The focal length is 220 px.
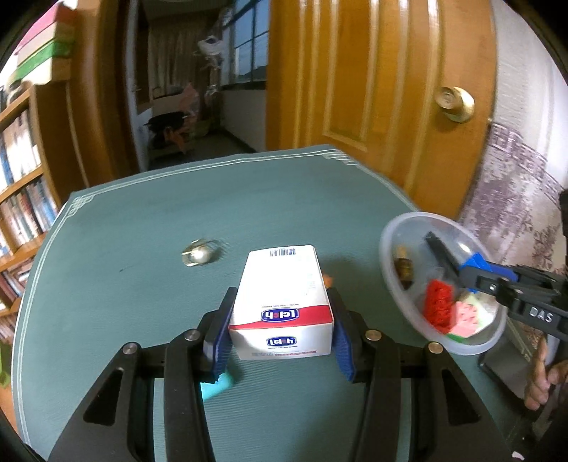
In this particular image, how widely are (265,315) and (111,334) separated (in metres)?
0.203

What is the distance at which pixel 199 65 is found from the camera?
2.953m

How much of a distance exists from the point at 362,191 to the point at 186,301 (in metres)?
0.368

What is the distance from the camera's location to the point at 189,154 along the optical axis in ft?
8.440

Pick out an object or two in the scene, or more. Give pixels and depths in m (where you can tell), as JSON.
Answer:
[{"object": "green table mat", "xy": [142, 220], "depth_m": 0.302}, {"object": "wooden door", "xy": [373, 89], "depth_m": 0.415}, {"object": "bowl", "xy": [394, 256]}, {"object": "pearl brooch", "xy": [199, 254], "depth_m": 0.238}, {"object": "red band", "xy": [310, 316]}]

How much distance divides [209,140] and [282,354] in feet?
12.191

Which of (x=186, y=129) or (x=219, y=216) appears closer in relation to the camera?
(x=219, y=216)

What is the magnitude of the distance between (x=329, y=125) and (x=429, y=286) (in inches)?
22.22

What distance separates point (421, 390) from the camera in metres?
0.049

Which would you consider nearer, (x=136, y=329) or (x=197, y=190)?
(x=136, y=329)

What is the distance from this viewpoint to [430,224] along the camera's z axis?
28.8cm

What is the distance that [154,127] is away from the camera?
1.884m

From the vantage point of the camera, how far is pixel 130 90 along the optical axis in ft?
4.333

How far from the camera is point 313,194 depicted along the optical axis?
0.384 m

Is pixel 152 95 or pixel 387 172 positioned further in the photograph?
pixel 152 95

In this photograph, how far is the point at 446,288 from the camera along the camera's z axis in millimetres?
201

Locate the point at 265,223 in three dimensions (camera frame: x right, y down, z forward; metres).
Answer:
(-0.022, -0.019, 0.315)

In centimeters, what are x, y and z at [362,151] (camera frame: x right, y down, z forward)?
(22.3, -23.1, 53.1)
